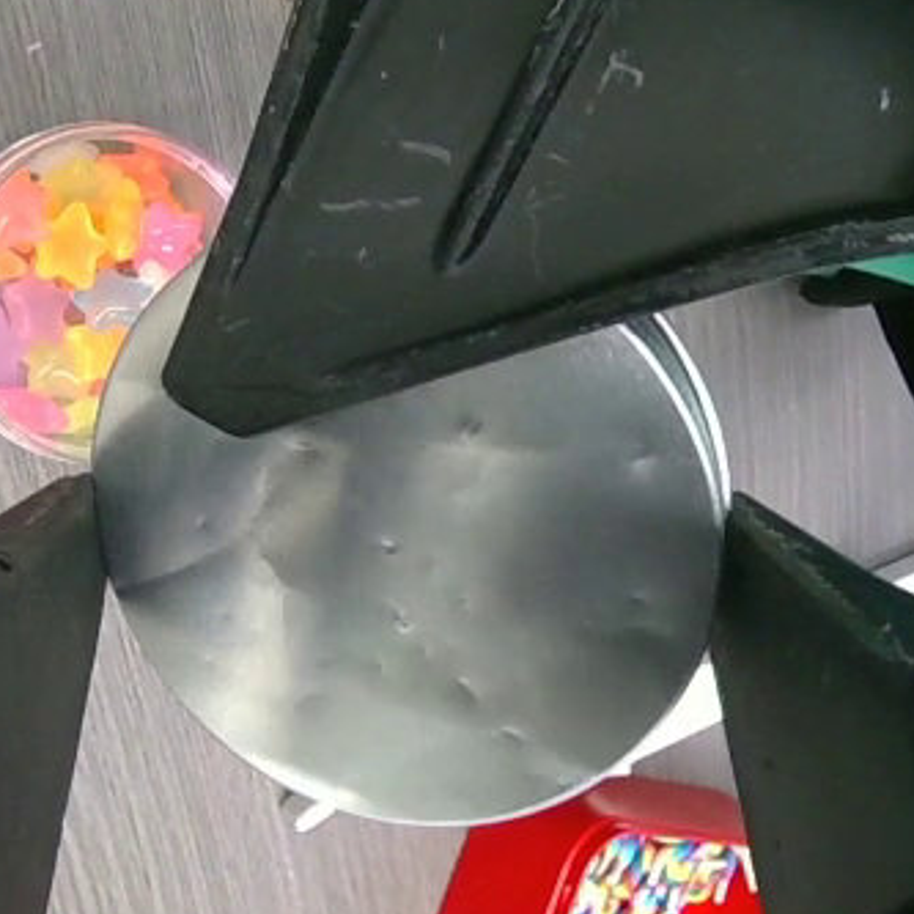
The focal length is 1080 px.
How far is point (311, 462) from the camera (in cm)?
13.0
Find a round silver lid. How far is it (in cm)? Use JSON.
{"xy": [429, 599], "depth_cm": 13.2}
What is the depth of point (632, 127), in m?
0.10
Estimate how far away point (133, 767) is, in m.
0.34
